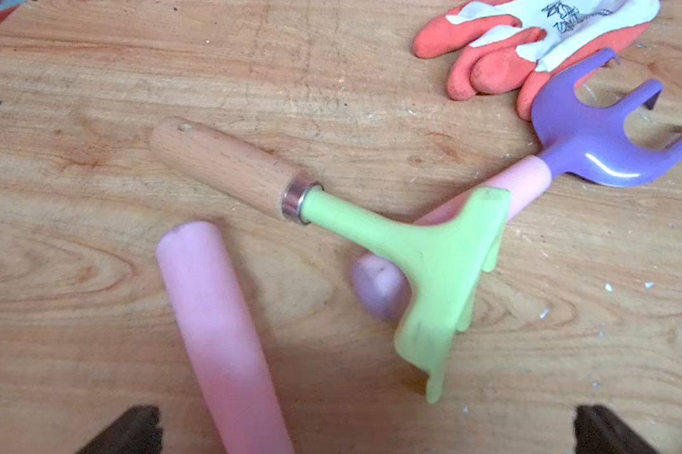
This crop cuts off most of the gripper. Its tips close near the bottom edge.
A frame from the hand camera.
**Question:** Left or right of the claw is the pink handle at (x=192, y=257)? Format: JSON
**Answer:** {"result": "left"}

